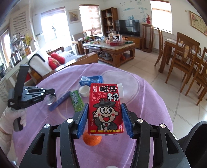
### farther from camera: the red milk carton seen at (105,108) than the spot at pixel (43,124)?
No.

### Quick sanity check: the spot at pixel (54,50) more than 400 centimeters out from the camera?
No.

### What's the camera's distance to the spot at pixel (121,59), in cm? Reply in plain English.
Looking through the camera, the spot at pixel (121,59) is about 175.2 centimeters away.

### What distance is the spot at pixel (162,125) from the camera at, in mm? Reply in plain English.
Along the camera's viewing axis, the spot at pixel (162,125) is 64 millimeters out.

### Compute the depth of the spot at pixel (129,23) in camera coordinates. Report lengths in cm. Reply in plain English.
The z-distance from the camera to the spot at pixel (129,23) is 235.4 centimeters.

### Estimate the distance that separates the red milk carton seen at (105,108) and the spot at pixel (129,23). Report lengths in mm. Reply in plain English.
From the red milk carton seen at (105,108) to the spot at pixel (129,23) it is 3545 millimeters.

